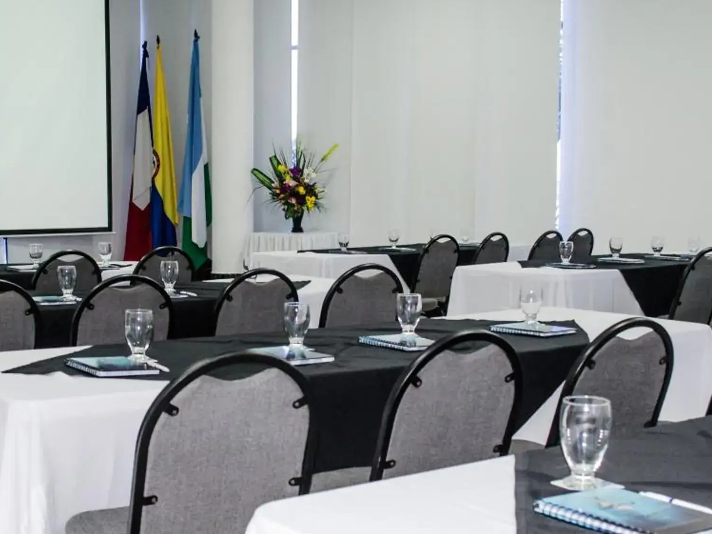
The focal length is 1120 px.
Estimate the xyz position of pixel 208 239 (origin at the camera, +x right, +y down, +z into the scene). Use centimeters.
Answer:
(-160, -29, 1208)

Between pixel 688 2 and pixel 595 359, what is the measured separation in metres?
7.40

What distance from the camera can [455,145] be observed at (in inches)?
417

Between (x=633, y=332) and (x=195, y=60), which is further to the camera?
(x=195, y=60)

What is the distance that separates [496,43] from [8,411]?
841cm

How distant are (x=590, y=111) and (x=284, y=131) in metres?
3.16

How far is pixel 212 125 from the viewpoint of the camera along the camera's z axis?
1087 centimetres

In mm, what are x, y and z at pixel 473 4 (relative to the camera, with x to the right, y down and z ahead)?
(1053, -2373, 10450)

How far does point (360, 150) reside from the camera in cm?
1110

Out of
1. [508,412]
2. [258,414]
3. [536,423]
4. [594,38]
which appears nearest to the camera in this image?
[258,414]

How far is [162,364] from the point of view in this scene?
120 inches

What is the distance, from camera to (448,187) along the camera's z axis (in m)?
10.6

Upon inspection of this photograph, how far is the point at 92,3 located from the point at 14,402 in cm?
940

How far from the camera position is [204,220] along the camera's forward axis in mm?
11868

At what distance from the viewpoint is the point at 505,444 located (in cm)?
282

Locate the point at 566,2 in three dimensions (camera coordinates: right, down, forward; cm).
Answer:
(183, -231, 1017)

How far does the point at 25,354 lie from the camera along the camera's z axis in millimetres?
3227

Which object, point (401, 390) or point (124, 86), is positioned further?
point (124, 86)

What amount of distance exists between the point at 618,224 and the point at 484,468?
828 cm

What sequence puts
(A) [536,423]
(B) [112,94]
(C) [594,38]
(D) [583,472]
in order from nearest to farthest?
(D) [583,472] → (A) [536,423] → (C) [594,38] → (B) [112,94]

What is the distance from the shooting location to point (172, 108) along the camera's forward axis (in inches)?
483

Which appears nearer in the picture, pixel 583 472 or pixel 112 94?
pixel 583 472

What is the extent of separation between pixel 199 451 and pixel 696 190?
26.2 ft
